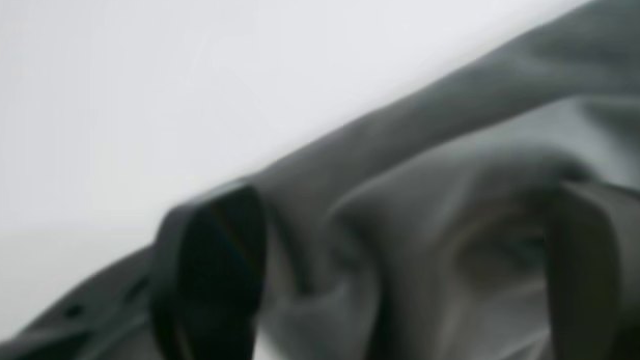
**The surface at column 498, row 63 and the surface at column 24, row 315: which of them is farther from the lens?**
surface at column 24, row 315

**Tell me the distance from the viewpoint to the surface at column 289, row 52. Answer in centimetres.**
16.2

**How far does the surface at column 498, row 63 sit from the surface at column 419, row 133 (centimetres)?**
2.6

